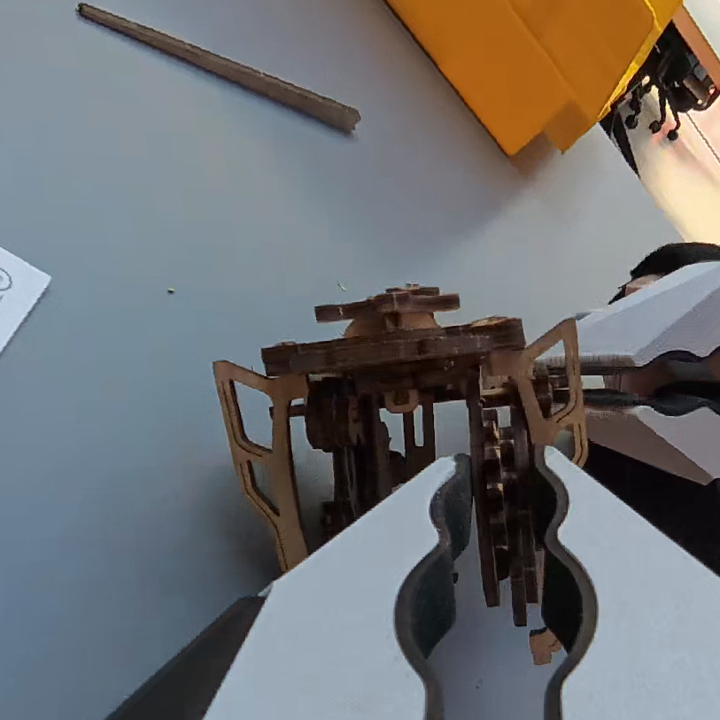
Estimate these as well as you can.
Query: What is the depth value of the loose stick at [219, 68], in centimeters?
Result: Maybe 28.7 cm.
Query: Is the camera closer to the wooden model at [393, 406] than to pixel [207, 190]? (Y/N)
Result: Y
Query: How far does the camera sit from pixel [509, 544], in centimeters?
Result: Roughly 14.3 cm from the viewpoint.
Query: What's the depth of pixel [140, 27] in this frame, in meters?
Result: 0.270 m or so.
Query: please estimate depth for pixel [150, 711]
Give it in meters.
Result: 0.079 m, roughly.
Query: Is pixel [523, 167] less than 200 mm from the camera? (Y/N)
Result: N
